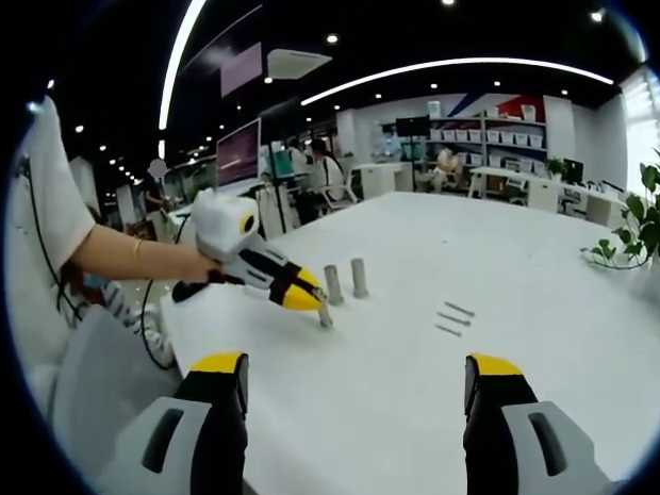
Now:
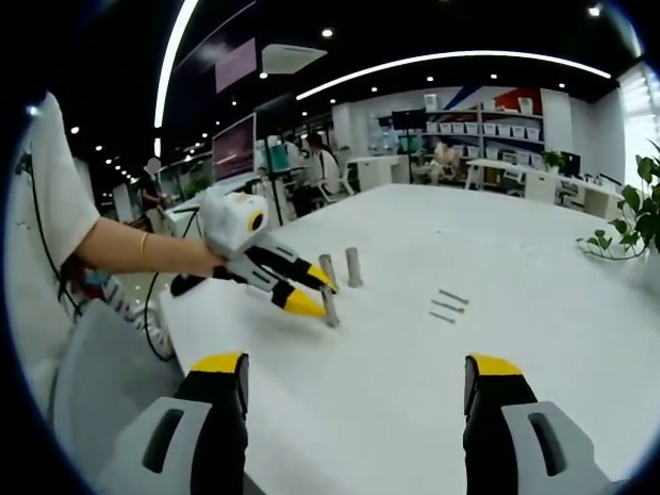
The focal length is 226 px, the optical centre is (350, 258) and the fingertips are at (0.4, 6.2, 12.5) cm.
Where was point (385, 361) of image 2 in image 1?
[389, 371]
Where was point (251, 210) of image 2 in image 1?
[243, 212]
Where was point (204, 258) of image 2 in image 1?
[198, 262]
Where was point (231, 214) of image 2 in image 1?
[223, 216]
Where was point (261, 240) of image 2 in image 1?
[253, 242]
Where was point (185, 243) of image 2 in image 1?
[179, 248]
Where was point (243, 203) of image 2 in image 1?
[234, 205]
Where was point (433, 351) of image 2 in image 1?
[439, 363]
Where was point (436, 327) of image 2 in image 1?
[441, 339]
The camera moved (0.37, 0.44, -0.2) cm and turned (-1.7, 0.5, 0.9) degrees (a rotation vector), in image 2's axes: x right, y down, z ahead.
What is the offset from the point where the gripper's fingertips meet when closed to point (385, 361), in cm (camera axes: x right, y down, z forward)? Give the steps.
In image 1: (389, 371)
Lens distortion: small
With the camera's turn undone = (389, 371) rotated by (1.7, -0.5, -0.9) degrees = (388, 362)
Parallax in x = 388 − 385 = 3 px, too small to triangulate
Depth ≈ 23.4 cm
Right of the camera ≈ 4.0 cm
Down from the camera ≈ 11.6 cm
From the fingertips = (right, down, depth) − fingertips = (4.0, 11.6, 23.4) − (0.4, 6.2, 12.5) = (3.6, 5.4, 10.9) cm
Would the fingertips close on that exact spot? no
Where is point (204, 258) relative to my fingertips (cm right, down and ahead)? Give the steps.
In image 1: (198, 262)
Lens distortion: too large to triangulate
Depth ≈ 24.7 cm
Right of the camera ≈ -18.6 cm
Down from the camera ≈ -0.1 cm
From the fingertips = (right, down, depth) − fingertips = (-18.6, -0.1, 24.7) − (0.4, 6.2, 12.5) = (-19.0, -6.3, 12.2) cm
Would the fingertips close on that exact spot? no
